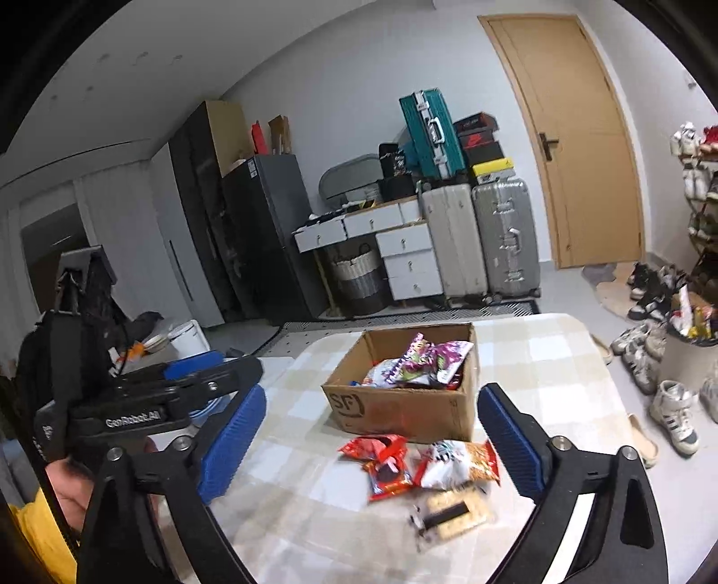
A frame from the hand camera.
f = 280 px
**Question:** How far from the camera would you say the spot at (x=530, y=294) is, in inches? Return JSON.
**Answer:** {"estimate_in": 58.2}

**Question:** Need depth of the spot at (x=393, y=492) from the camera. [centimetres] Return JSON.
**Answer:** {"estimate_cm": 26.4}

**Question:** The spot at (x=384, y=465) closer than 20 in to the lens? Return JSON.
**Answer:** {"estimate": true}

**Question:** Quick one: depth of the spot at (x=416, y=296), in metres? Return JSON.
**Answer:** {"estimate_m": 1.754}

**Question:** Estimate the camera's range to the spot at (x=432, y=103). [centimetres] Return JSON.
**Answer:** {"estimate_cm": 123.1}

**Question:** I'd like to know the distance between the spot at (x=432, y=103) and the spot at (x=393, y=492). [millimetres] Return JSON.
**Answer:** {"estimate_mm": 1740}

